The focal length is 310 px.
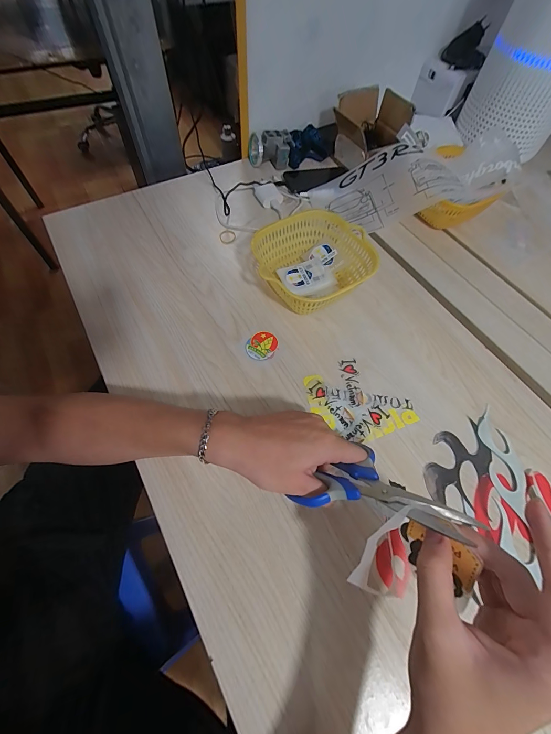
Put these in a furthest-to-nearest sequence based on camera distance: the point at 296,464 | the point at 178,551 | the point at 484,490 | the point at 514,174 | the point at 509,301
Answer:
the point at 514,174, the point at 509,301, the point at 484,490, the point at 178,551, the point at 296,464

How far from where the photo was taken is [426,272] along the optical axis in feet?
1.800

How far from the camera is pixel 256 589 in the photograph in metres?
0.325

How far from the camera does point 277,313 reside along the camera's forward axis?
18.97 inches

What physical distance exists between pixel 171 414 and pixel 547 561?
309 mm

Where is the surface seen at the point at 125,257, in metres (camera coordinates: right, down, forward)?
(-0.252, -0.185, 0.521)

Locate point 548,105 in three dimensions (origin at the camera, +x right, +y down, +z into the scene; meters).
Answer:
(0.581, -0.557, 0.659)

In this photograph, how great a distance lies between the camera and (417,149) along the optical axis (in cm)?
58.1

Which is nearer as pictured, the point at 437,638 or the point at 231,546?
the point at 437,638

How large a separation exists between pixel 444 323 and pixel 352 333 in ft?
0.514

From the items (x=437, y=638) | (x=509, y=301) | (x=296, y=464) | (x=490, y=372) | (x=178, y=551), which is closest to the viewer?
(x=437, y=638)

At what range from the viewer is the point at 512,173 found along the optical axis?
58.6cm

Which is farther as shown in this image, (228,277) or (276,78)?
(276,78)

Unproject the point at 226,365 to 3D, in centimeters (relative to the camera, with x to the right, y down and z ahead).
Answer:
(-7.0, -0.2, 44.2)

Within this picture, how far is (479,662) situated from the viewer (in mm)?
183

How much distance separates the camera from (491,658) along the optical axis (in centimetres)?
18.3

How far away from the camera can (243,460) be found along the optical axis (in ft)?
0.950

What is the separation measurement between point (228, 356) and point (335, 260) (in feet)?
0.781

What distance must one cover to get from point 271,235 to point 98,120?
209.3 centimetres

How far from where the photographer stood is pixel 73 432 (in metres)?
0.333

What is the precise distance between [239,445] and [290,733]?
0.875 feet

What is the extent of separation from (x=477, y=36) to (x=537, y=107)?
1.010 ft
